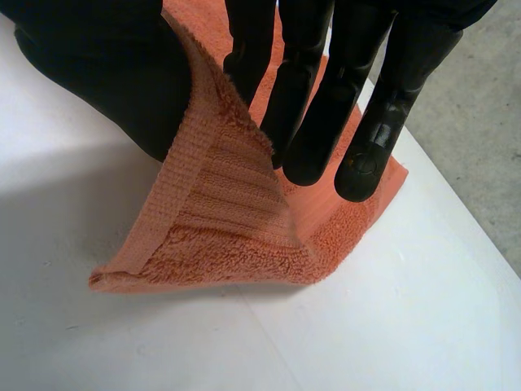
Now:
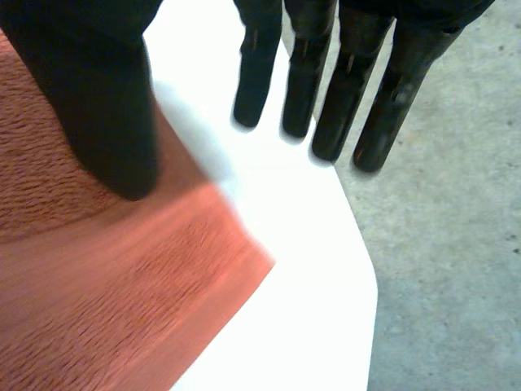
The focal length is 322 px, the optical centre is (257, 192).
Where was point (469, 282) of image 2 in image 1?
out of view
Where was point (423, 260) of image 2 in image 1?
out of view
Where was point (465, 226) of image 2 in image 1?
out of view
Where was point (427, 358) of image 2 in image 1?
out of view
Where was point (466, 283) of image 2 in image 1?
out of view
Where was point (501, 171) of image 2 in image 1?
out of view
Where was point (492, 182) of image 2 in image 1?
out of view
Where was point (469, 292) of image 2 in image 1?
out of view
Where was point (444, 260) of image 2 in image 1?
out of view
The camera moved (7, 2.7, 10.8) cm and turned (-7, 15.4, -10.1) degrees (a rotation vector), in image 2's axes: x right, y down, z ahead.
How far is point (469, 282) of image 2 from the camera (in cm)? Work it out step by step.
Same point in image 1: out of view, so can't triangulate
Depth ~ 52.2 cm
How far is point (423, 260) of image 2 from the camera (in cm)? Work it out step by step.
Same point in image 1: out of view, so can't triangulate
Depth ~ 53.9 cm
